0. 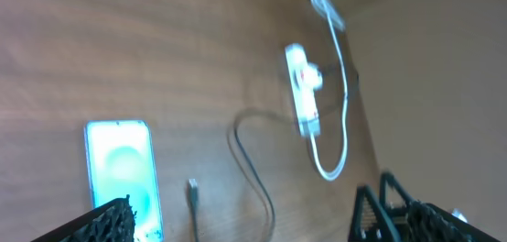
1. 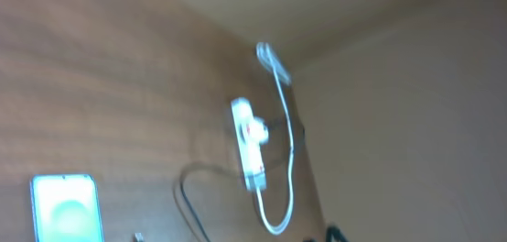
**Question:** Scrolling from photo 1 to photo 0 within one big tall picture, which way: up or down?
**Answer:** Down.

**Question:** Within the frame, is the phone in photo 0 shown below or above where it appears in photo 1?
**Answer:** Above.

